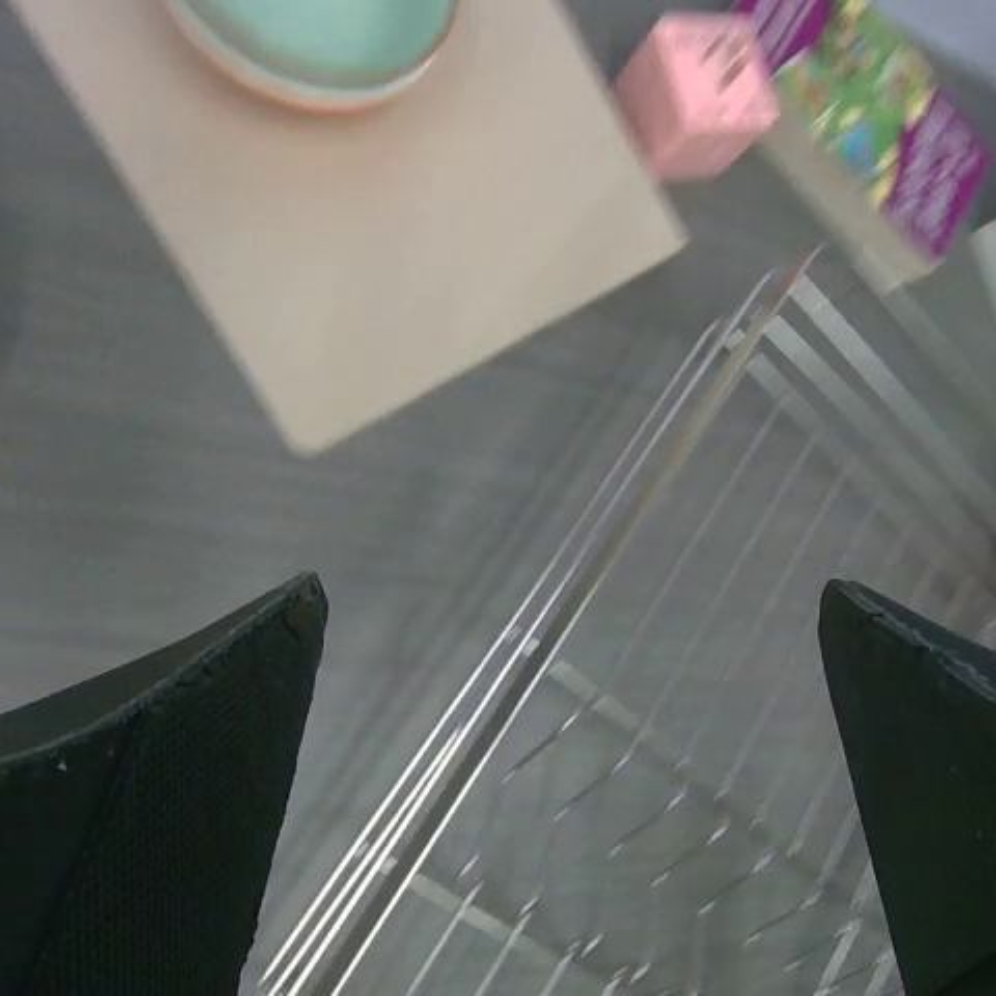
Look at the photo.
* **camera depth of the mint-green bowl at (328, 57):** 33.1 cm.
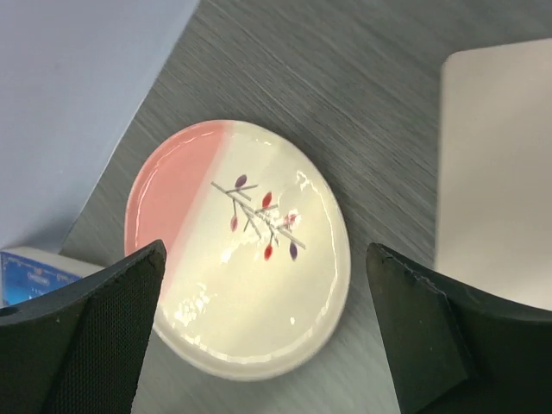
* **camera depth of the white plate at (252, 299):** 27.4 cm.
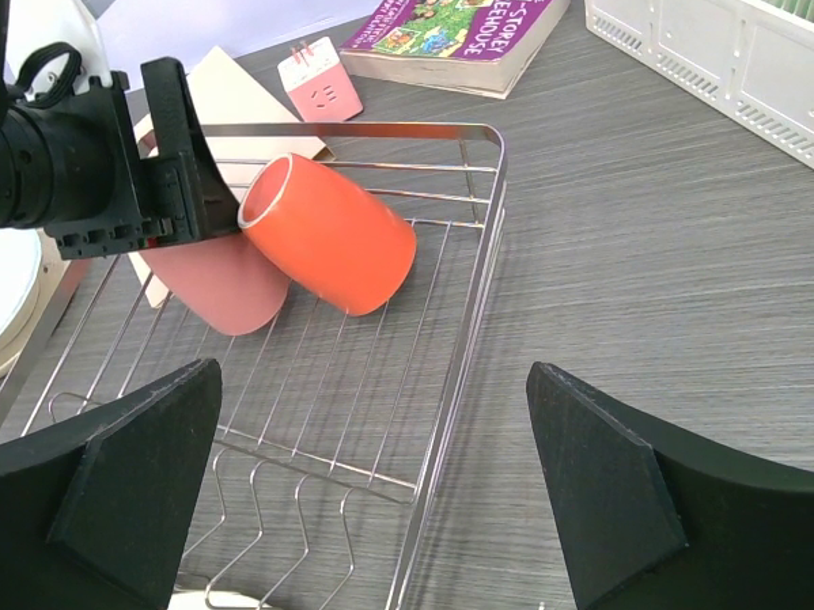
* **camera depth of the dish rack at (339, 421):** 38.9 cm.
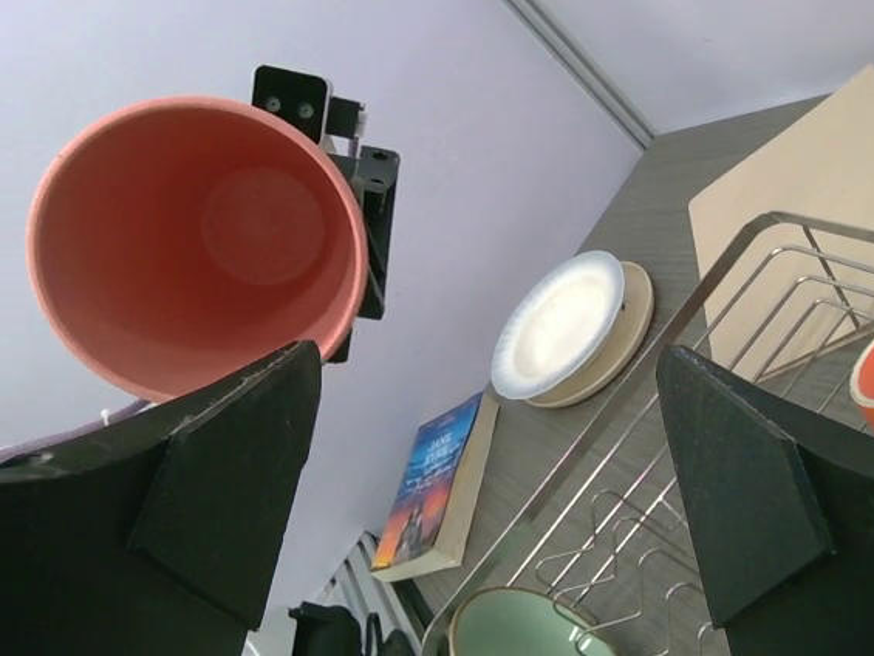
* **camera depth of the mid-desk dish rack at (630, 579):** 46.8 cm.
